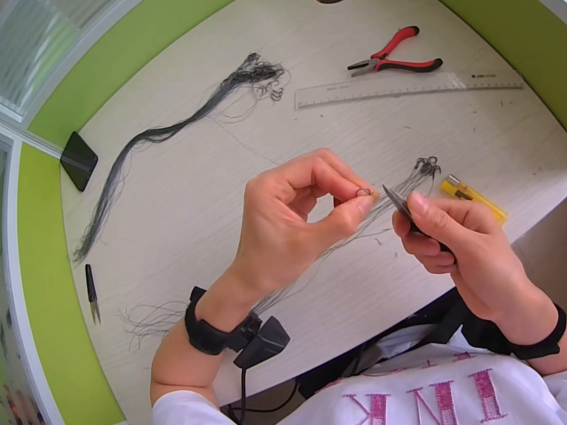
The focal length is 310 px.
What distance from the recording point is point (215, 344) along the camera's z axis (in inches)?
10.12

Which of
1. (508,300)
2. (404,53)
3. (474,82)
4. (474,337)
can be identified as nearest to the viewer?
(508,300)

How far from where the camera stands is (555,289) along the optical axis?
807 millimetres

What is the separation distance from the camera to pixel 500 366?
0.187m

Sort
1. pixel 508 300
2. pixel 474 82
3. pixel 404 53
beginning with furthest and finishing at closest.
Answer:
pixel 404 53 > pixel 474 82 > pixel 508 300

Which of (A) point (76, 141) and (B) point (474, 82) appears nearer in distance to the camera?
(B) point (474, 82)

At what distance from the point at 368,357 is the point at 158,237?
13.83 inches

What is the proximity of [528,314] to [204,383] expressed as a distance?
329 mm

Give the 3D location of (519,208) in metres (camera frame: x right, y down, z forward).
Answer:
(0.254, -0.003, 0.261)

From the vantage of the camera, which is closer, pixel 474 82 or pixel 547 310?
pixel 547 310

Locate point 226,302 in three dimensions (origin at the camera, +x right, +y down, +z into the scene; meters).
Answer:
(-0.046, 0.069, 0.230)

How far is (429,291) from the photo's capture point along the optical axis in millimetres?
286

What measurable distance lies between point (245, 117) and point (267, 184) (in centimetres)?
23.8

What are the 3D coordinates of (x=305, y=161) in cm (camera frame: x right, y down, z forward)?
(1.4, -3.3, 19.8)

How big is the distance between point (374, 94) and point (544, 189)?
0.242m

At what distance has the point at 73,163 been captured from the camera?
1.748ft

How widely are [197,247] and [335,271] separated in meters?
0.182

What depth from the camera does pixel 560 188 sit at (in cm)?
24.5

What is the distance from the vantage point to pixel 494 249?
164 mm

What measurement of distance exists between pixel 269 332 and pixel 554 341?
0.873 feet

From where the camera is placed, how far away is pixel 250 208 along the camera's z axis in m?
0.201

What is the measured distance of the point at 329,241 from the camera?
0.186m
